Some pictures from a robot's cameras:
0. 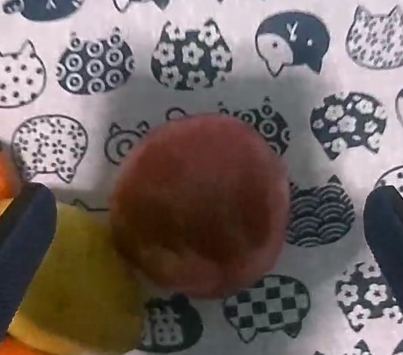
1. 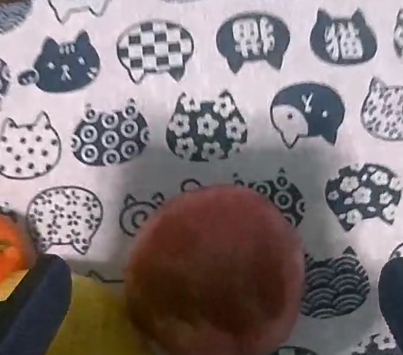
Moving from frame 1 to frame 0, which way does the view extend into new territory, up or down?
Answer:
Down.
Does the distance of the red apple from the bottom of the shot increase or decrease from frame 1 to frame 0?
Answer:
Increase.
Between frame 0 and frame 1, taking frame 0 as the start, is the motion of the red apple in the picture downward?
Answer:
Yes.
